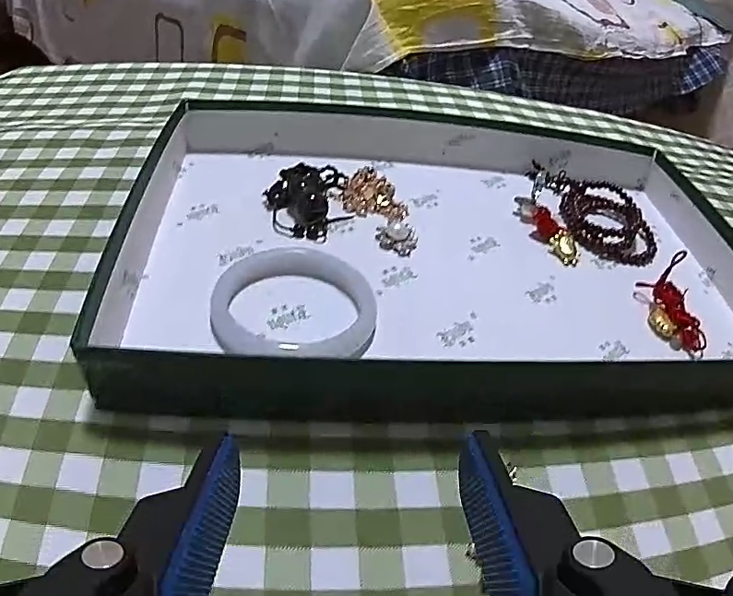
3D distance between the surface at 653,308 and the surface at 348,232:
16.8 cm
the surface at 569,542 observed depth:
8.2 cm
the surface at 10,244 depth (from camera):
25.5 cm
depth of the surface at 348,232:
29.3 cm
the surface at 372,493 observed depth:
18.3 cm
